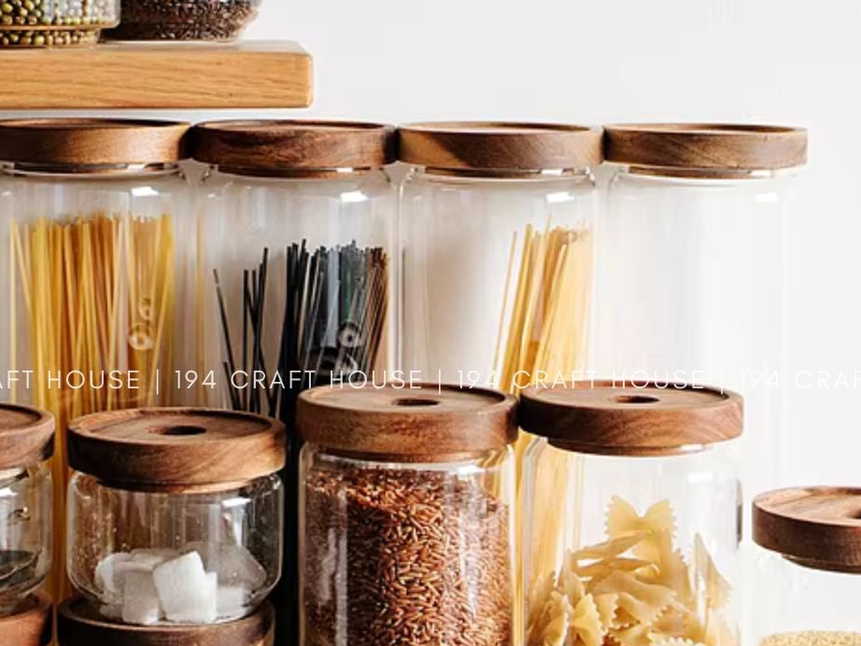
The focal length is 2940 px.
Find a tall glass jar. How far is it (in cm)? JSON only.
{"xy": [633, 634], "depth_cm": 129.2}
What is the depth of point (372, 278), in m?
1.375
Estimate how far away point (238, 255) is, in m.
1.386
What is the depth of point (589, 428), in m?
1.290
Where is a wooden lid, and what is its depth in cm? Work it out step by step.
Pixel: (630, 417)
Endpoints: (518, 414), (740, 420)
Apparent size = sqrt((740 - 518)**2 + (420 - 414)**2) = 222 px
Real size ~ 9.8 cm
Distance from the camera = focal length * real size / apparent size = 2940 * 9.8 / 222 = 129.8 cm
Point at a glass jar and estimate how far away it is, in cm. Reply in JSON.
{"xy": [407, 633], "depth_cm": 128.3}
